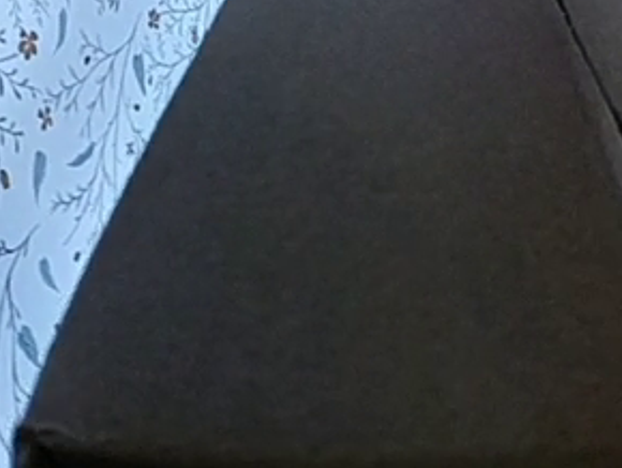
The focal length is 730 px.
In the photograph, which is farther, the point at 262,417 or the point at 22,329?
the point at 22,329

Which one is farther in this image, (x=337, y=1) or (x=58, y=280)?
(x=58, y=280)

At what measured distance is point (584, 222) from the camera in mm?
60

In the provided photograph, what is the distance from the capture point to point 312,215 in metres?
0.062

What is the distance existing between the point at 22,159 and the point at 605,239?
394mm

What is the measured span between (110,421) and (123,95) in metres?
0.491

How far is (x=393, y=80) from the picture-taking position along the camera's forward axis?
0.257 ft

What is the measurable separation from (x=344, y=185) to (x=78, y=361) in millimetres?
28

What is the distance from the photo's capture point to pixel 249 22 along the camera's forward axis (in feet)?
0.299

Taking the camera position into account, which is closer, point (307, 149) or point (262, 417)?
point (262, 417)

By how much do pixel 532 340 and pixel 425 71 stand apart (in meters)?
0.039

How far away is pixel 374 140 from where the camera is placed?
69 mm

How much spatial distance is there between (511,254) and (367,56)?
0.114 ft

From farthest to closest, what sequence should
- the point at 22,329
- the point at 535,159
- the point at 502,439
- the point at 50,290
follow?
the point at 50,290 → the point at 22,329 → the point at 535,159 → the point at 502,439

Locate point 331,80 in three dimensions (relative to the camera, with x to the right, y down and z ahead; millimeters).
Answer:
(2, -17, 79)

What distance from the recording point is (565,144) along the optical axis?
0.223ft

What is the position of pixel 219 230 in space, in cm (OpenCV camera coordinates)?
(-0.8, 0.0, 6.1)

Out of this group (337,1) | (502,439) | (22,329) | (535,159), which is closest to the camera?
(502,439)

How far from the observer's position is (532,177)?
64 millimetres

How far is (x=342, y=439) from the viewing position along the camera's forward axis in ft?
0.148

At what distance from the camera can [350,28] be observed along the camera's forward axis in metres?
0.089

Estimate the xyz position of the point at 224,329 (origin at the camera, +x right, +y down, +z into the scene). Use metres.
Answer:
(-0.006, 0.007, 0.052)

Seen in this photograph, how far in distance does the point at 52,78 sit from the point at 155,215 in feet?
1.321
